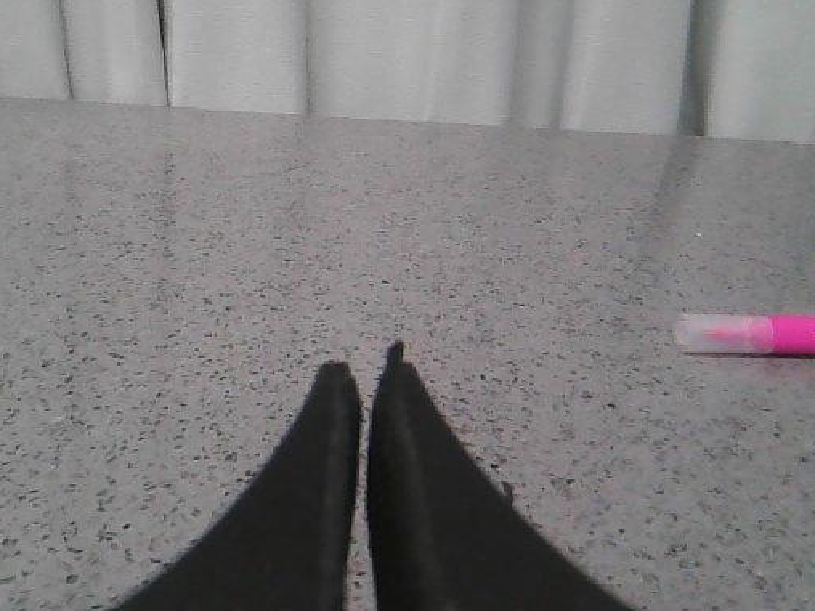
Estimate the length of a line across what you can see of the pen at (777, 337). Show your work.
Real size ≈ 1.6 cm
Edges: (777, 354), (778, 314)
Size in pixels = √((778 − 777)² + (354 − 314)²) = 40 px
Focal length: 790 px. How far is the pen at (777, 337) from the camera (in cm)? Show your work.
Distance from the camera = focal length × real size / size in pixels = 790 × 1.6 / 40 = 31.6 cm
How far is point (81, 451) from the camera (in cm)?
24.6
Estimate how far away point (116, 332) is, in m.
0.310
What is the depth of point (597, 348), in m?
0.318
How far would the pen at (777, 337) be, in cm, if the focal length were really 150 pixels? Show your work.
Distance from the camera = focal length × real size / size in pixels = 150 × 1.6 / 40 = 6.0 cm
